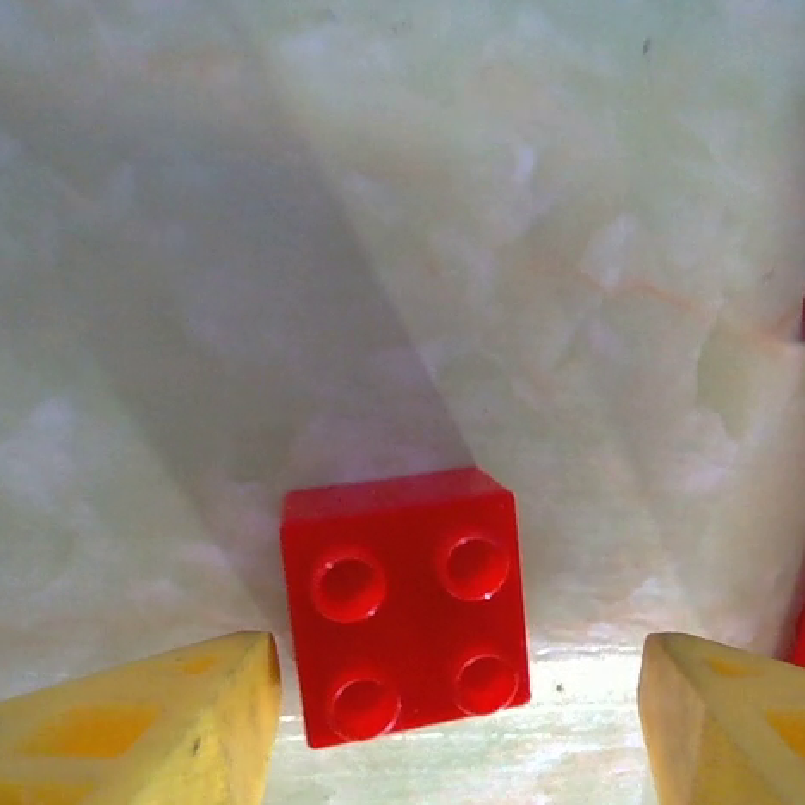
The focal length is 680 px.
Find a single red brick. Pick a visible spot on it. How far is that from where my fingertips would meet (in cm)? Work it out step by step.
Where the fingertips would meet: at (458, 623), depth ≈ 9.5 cm
Single red brick: at (403, 602), depth ≈ 9.0 cm
Forward = object depth - fingertip depth = 9.0 - 9.5 = -0.5 cm
Right of the fingertips ≈ -0.7 cm
Down from the fingertips ≈ -0.4 cm
Total distance = √(forward² + right² + down²) = √((-0.5)² + (-0.7)² + (-0.4)²) = 0.9 cm
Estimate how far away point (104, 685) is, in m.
0.073
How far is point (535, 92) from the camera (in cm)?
10.6
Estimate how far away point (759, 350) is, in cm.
11.9
